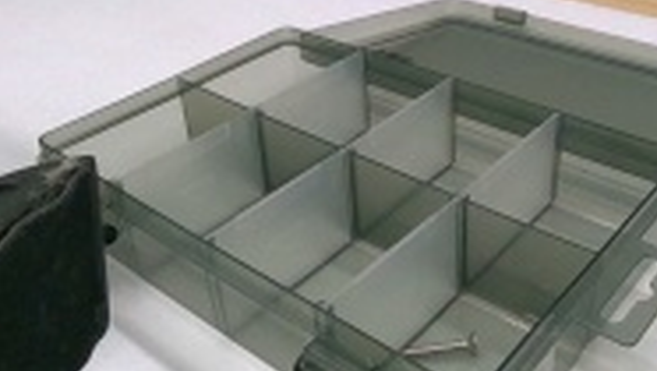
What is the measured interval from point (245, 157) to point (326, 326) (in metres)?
0.116

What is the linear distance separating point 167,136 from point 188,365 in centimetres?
11.2

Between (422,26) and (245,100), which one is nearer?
(245,100)

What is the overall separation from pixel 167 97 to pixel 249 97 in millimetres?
36

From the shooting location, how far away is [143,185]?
0.276 m

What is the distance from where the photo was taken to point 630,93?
0.357 m

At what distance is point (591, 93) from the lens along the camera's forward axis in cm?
36.1

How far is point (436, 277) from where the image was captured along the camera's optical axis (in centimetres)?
25.0

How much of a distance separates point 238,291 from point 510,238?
8.3 centimetres

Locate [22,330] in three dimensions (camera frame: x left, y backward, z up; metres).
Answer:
(0.027, -0.072, -0.013)

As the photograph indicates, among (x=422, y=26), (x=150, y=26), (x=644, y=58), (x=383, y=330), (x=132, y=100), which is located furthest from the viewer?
(x=150, y=26)

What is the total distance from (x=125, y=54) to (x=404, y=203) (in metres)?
0.260

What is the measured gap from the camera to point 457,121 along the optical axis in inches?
12.59

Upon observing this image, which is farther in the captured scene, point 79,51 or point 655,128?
point 79,51

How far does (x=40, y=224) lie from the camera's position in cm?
7.2

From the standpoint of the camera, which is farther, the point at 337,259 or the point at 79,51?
the point at 79,51

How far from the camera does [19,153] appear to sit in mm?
376

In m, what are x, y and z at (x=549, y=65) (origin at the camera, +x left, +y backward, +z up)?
(-0.116, -0.391, 0.063)

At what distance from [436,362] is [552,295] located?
42 millimetres

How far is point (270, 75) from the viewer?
352mm

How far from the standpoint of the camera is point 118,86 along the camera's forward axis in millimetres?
427

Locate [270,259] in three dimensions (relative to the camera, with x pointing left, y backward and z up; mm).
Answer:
(19, -262, -24)

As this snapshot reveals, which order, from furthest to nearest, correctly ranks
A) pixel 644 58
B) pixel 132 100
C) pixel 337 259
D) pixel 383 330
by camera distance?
pixel 644 58 → pixel 132 100 → pixel 337 259 → pixel 383 330
